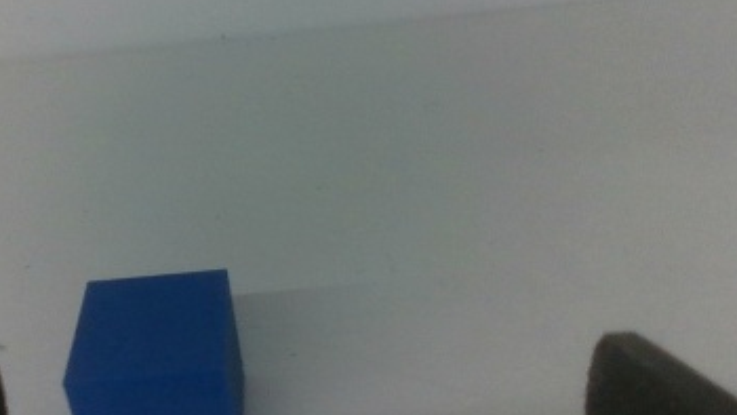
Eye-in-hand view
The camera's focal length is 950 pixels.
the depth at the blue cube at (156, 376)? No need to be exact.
28 cm

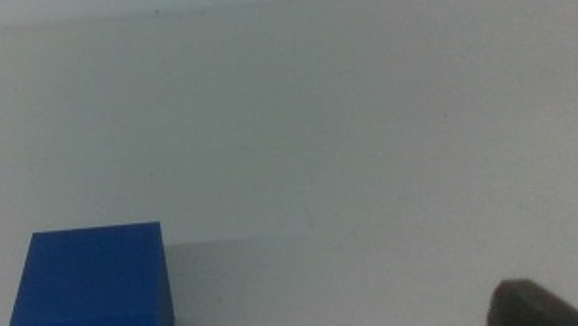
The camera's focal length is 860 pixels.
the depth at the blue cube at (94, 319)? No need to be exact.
28 cm

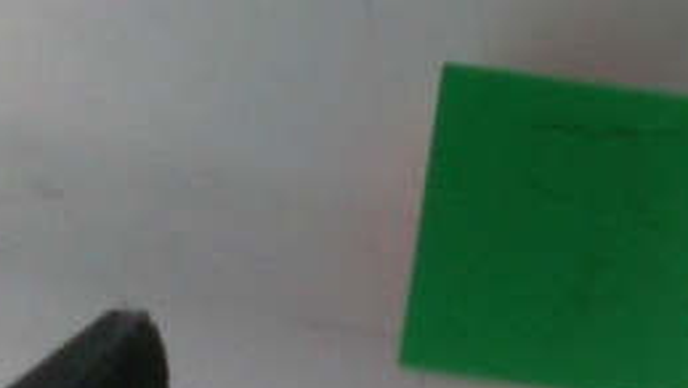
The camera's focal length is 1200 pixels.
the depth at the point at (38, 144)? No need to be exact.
30 cm

